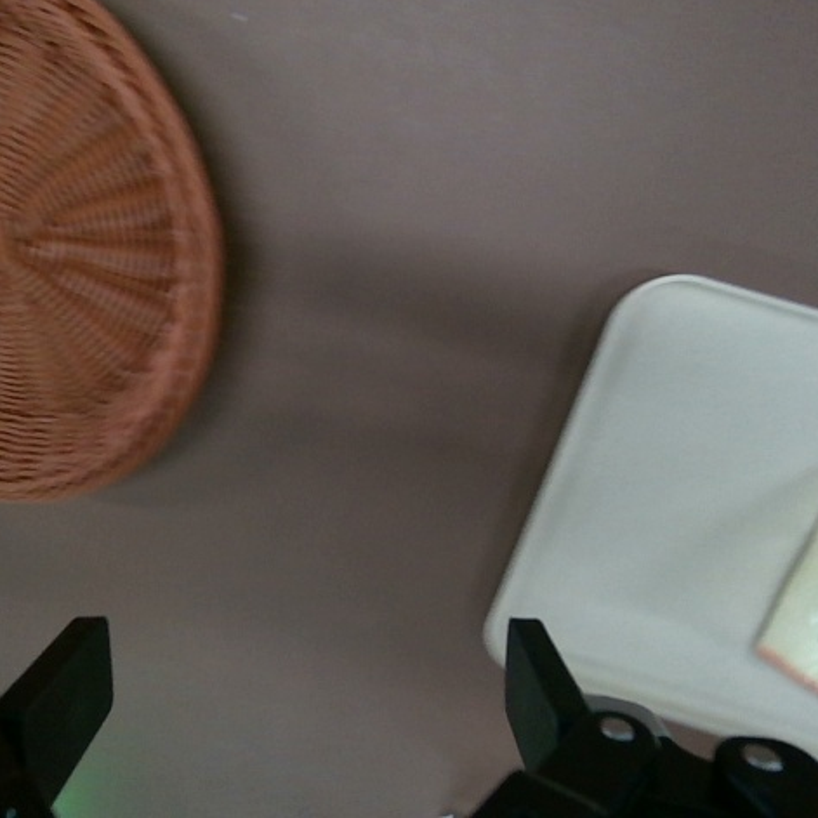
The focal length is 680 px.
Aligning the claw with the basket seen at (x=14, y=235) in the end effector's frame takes 18.5 centimeters left and 11.4 centimeters up.
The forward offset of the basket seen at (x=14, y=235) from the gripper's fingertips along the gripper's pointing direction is 24.0 centimeters.
